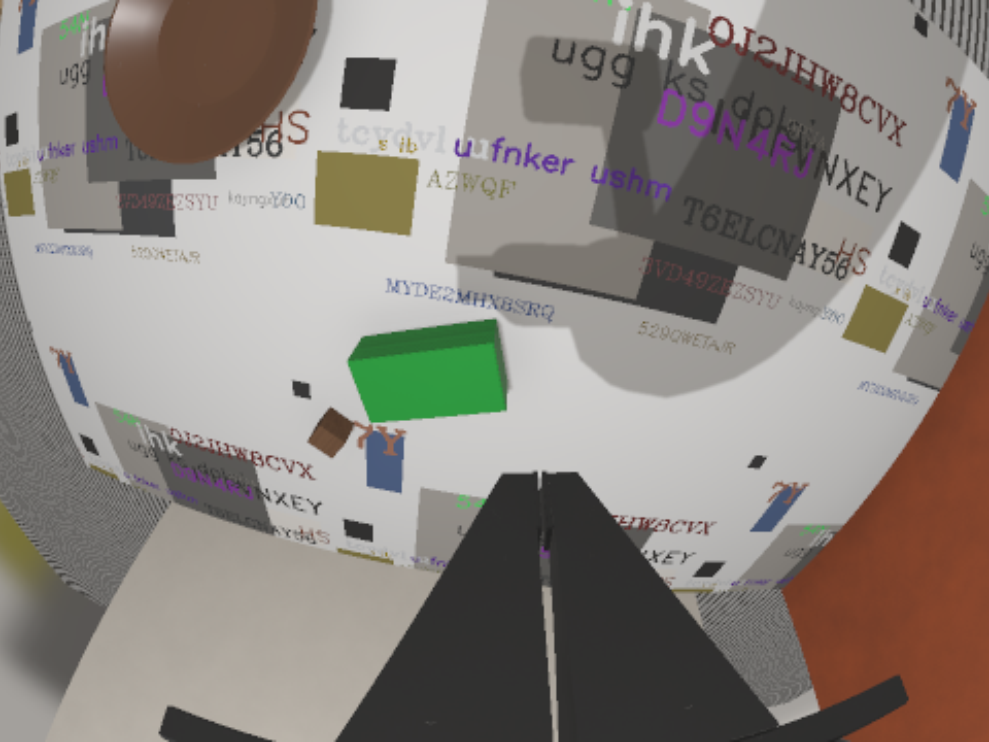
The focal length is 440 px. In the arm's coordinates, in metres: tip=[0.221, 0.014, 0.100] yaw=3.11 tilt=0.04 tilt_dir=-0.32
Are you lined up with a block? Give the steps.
Block: at (431, 372)
Spot straight below the gripper: (527, 241)
Error right in the picture ≈ -0.058 m
Error up in the picture ≈ -0.072 m
Picture right, in the arm's axes = (cos(yaw), sin(yaw)) = (cos(3.11), sin(3.11)) = (-1.000, 0.032)
Picture up, in the arm's axes = (-sin(yaw), cos(yaw)) = (-0.032, -1.000)
Move = error right · picture right + error up · picture up = -0.058 · (-1.000, 0.032) + (-0.072) · (-0.032, -1.000) = (0.060, 0.070) m
New position = tip + move = (0.221, 0.014) + (0.060, 0.070) = (0.281, 0.084) m
Distance to move = √(0.060² + 0.070²) = 0.092 m
Lined up (within 0.02 m)? 0.092 ≥ 0.02, so no
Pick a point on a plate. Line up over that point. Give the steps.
Plate: at (200, 71)
Spot straight below the gripper: (527, 241)
Error right in the picture ≈ -0.208 m
Error up in the picture ≈ 0.133 m
Picture right, in the arm's axes = (cos(yaw), sin(yaw)) = (cos(3.11), sin(3.11)) = (-1.000, 0.032)
Picture up, in the arm's axes = (-sin(yaw), cos(yaw)) = (-0.032, -1.000)
Move = error right · picture right + error up · picture up = -0.208 · (-1.000, 0.032) + 0.133 · (-0.032, -1.000) = (0.204, -0.140) m
New position = tip + move = (0.221, 0.014) + (0.204, -0.140) = (0.425, -0.126) m
Distance to move = √(0.204² + (-0.140)²) = 0.247 m
Lined up to begin with (within 0.02 m)? 0.247 ≥ 0.02, so no
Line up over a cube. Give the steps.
Cube: at (330, 433)
Spot straight below the gripper: (527, 241)
Error right in the picture ≈ -0.145 m
Error up in the picture ≈ -0.138 m
Picture right, in the arm's axes = (cos(yaw), sin(yaw)) = (cos(3.11), sin(3.11)) = (-1.000, 0.032)
Picture up, in the arm's axes = (-sin(yaw), cos(yaw)) = (-0.032, -1.000)
Move = error right · picture right + error up · picture up = -0.145 · (-1.000, 0.032) + (-0.138) · (-0.032, -1.000) = (0.149, 0.133) m
New position = tip + move = (0.221, 0.014) + (0.149, 0.133) = (0.370, 0.147) m
Distance to move = √(0.149² + 0.133²) = 0.200 m
Lined up to begin with (within 0.02 m)? 0.200 ≥ 0.02, so no
